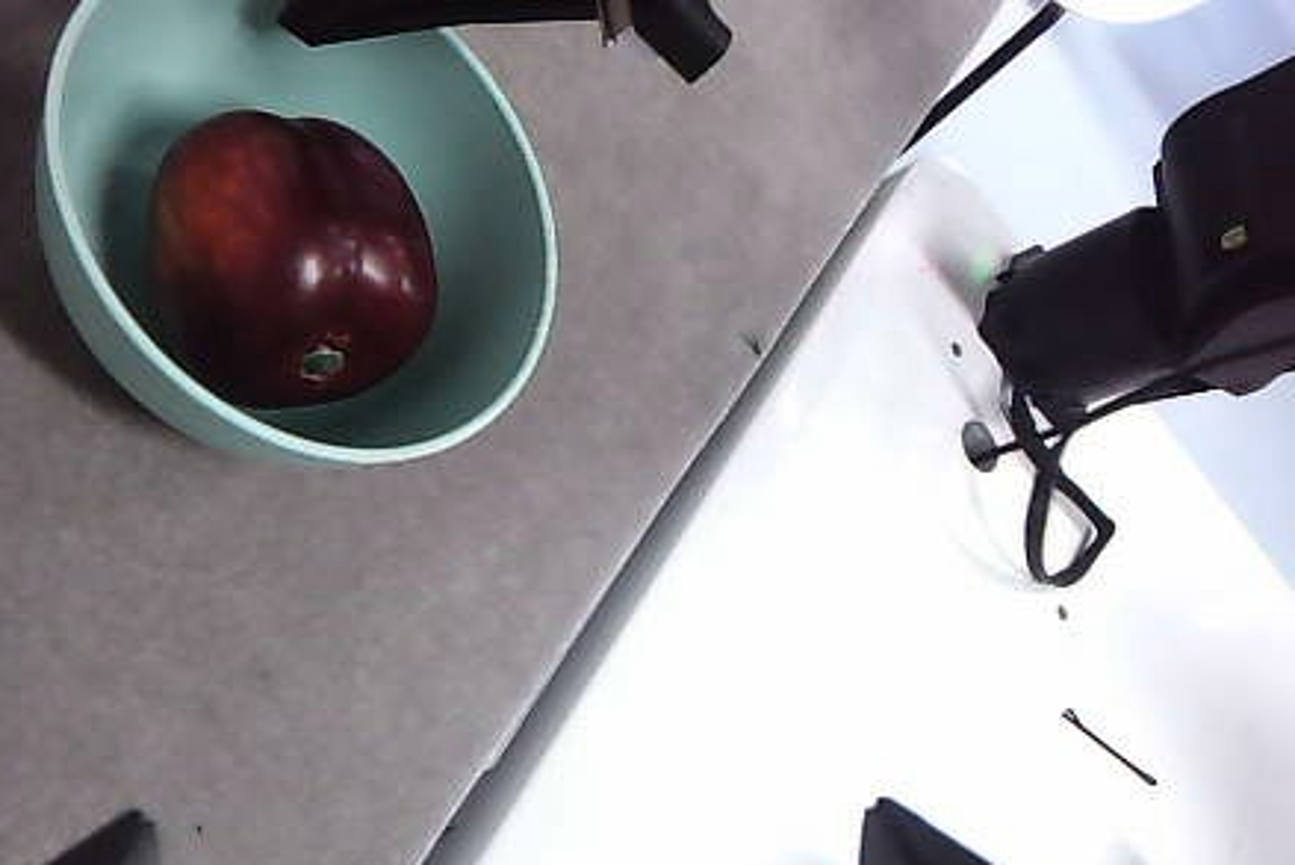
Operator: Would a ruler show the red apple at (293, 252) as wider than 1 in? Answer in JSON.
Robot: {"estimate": true}
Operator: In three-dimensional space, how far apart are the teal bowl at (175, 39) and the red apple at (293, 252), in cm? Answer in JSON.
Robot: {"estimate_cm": 6.4}
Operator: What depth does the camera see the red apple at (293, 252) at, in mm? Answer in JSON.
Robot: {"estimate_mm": 280}
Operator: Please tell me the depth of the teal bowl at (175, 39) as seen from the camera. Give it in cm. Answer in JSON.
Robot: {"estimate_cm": 30.1}
